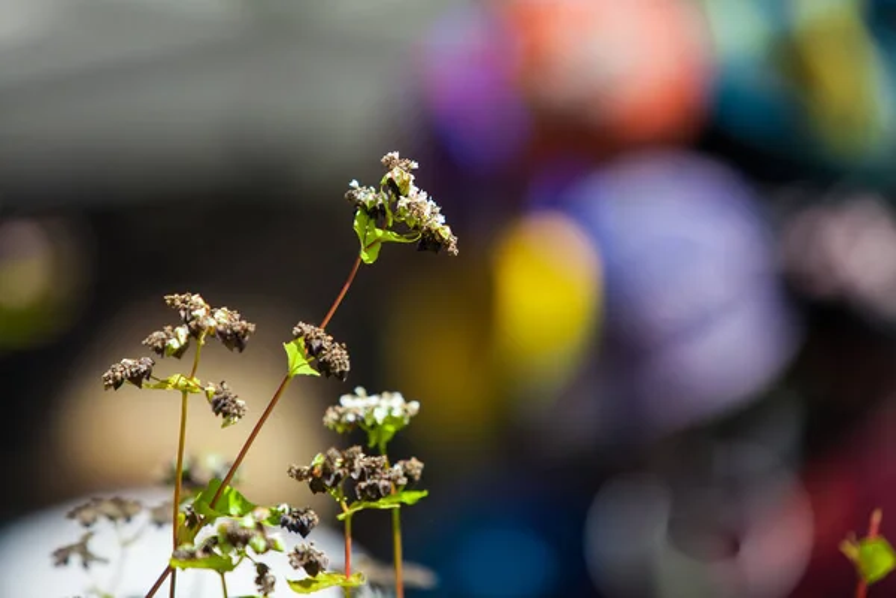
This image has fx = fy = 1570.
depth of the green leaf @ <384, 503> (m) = 0.33
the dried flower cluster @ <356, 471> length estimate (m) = 0.03
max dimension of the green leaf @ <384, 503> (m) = 0.02
